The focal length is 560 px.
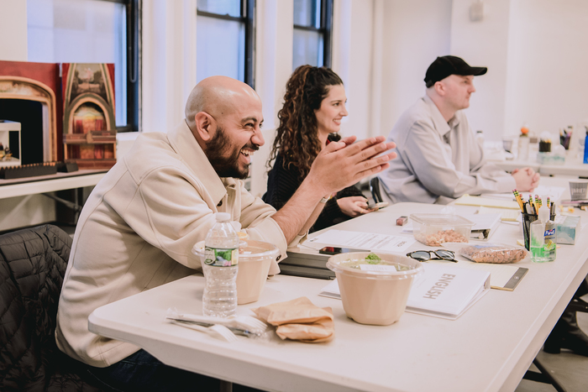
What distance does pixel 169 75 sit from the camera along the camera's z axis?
4.07 m

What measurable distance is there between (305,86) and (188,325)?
1.95 meters

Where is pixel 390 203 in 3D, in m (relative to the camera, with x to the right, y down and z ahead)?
(0.55, 0.04, 3.19)

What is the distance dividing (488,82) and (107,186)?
5364 millimetres

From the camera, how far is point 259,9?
501 cm

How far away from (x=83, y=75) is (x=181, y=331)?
2286 millimetres

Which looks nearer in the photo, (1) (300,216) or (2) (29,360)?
(2) (29,360)

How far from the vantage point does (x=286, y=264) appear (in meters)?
1.48

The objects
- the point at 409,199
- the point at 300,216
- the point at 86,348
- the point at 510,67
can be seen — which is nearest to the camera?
the point at 86,348

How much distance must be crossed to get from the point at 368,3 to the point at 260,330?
20.2 feet

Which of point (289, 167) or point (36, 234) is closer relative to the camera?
point (36, 234)

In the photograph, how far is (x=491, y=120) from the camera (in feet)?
19.6

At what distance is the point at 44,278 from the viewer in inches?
56.3

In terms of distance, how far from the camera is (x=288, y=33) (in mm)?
5211

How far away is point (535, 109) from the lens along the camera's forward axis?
6016 millimetres

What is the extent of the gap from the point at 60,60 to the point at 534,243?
10.2ft

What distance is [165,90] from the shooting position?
4.05 meters

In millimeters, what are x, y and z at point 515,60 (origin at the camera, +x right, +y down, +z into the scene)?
(2402, -1468, 6070)

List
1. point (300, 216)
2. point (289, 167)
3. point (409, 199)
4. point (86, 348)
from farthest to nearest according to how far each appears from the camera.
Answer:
point (409, 199), point (289, 167), point (300, 216), point (86, 348)

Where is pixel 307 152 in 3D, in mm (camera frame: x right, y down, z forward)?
(65, -206, 2635)

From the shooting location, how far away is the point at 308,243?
1821 millimetres

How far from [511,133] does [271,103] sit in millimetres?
2794
